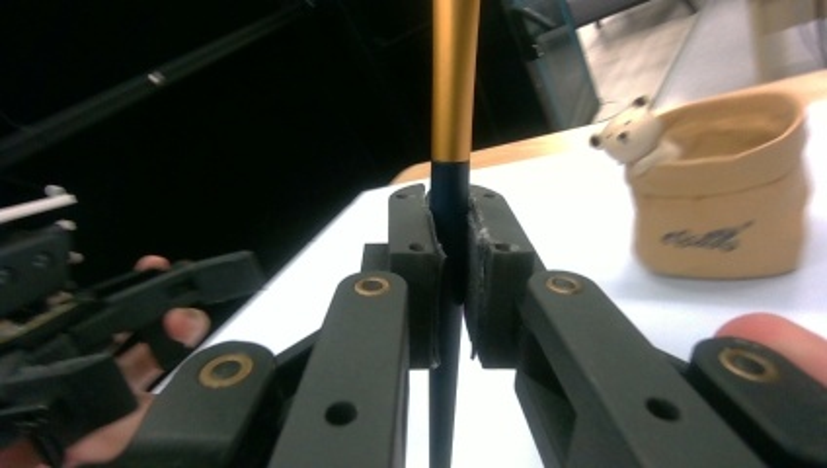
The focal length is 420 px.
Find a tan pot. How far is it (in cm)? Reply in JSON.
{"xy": [722, 197], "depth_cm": 19.5}
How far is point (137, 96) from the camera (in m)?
1.010
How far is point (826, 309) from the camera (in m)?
0.189
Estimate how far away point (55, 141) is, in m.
0.896
